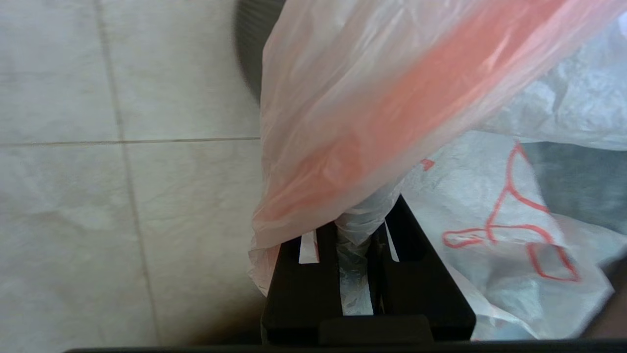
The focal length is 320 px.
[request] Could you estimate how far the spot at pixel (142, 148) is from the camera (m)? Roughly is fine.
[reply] Maybe 0.34 m.
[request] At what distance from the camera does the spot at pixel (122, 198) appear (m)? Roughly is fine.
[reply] 0.36 m from the camera.
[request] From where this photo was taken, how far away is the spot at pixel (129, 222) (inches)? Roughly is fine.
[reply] About 15 in.
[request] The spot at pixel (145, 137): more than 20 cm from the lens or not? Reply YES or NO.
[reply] YES.
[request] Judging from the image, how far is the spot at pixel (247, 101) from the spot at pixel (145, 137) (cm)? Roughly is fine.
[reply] Close to 12 cm.
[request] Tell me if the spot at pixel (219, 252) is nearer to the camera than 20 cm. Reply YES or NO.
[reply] NO.
